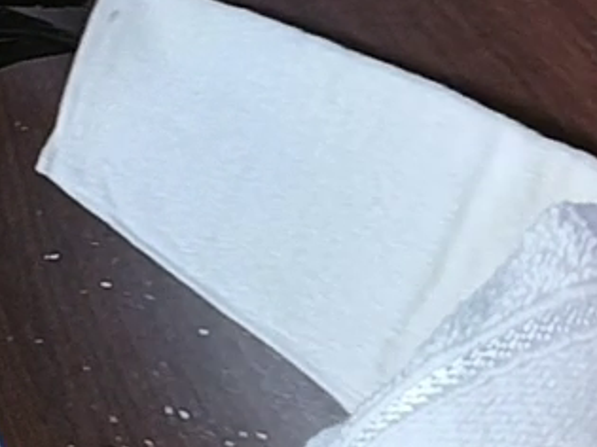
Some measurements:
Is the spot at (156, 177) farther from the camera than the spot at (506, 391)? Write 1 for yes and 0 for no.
1
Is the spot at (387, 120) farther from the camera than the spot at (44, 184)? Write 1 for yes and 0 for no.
0
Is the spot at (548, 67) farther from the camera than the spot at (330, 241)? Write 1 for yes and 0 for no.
0
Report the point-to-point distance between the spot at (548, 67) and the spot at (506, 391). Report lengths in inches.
About 7.1 in
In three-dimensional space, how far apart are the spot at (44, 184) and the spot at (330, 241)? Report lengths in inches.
About 8.0 in
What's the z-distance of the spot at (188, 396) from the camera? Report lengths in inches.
About 11.5 in
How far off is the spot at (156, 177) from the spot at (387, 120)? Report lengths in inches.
About 4.9 in
